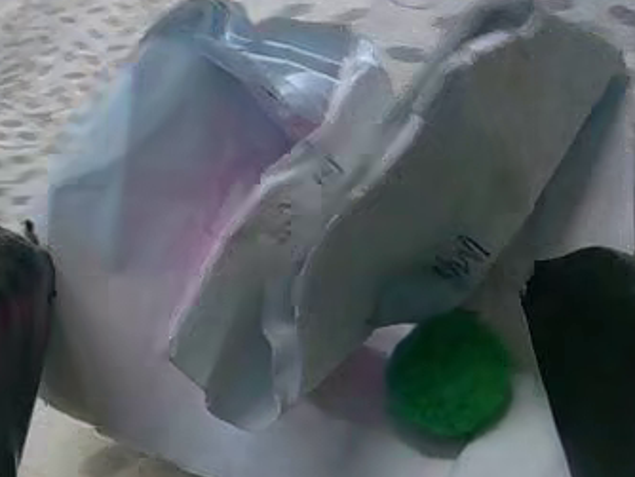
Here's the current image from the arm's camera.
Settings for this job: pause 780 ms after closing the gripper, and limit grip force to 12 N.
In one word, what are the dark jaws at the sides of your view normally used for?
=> Gripping
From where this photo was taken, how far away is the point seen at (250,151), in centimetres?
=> 10.6
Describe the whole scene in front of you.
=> A crumpled, pale sheet-like item with some dark markings lies on a white surface, with bluish and pinkish material beside it. A round green ball sits near its lower right edge. Dark gripper fingers show at both sides, and a speckled pale surface is visible in the background.
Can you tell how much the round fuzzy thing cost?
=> No, I can't tell its price from a photo.
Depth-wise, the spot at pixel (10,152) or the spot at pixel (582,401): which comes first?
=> spot at pixel (582,401)
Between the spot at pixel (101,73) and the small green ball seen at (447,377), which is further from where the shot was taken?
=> spot at pixel (101,73)
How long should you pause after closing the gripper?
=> I should pause for 780 ms after closing the gripper.
